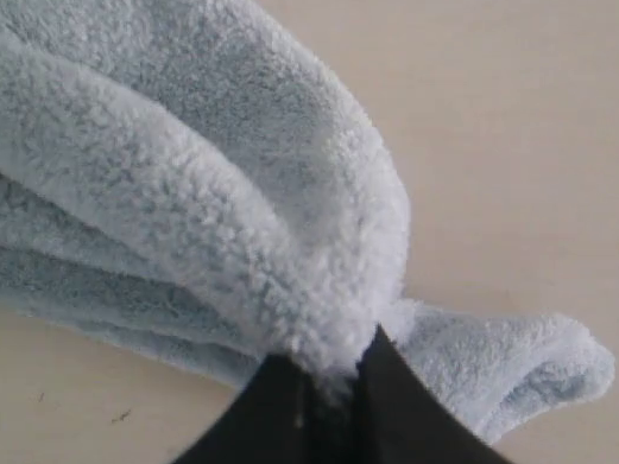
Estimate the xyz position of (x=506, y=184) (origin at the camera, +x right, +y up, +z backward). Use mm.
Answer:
(66, 16, -194)

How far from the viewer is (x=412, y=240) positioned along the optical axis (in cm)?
19.6

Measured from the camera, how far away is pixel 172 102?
0.590 ft

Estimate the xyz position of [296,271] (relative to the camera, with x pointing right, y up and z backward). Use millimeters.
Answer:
(-3, -8, -114)

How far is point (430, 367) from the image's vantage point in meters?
0.169

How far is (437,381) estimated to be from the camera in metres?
0.166

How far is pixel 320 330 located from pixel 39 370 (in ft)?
0.443

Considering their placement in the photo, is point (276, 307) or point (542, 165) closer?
point (276, 307)

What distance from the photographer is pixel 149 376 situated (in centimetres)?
20.1

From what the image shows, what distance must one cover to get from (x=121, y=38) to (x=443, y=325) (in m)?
0.131

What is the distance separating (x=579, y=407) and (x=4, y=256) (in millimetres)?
186

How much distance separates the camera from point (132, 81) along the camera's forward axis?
18.0cm

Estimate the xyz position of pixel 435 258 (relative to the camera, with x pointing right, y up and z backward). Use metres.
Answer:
(0.042, -0.009, -0.196)

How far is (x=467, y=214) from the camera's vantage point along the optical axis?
0.195 m

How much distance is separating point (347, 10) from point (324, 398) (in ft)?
0.455

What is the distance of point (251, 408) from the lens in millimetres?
81

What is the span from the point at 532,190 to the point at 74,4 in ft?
0.512

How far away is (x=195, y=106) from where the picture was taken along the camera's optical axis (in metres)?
0.179

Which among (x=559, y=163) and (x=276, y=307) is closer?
(x=276, y=307)

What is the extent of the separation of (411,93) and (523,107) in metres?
0.038
